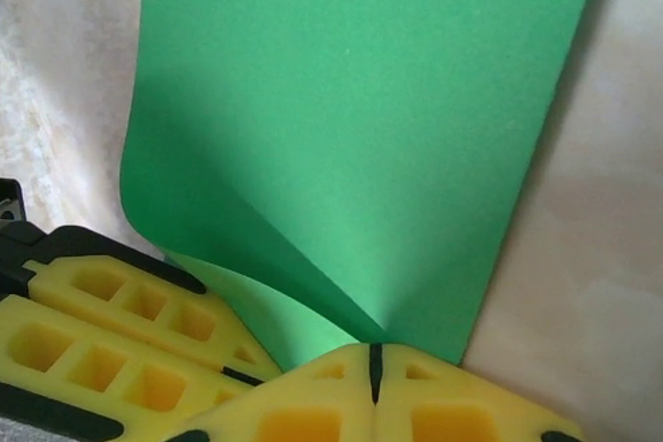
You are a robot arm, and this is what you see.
How much approach distance remains between the fingertips and the sheet seen at <375, 61> in mm?

10 millimetres

Aligning with the sheet seen at <375, 61>. Lateral correction? Vertical correction?
A: left: 1 millimetre; down: 53 millimetres B: left: 1 millimetre; up: 53 millimetres

B

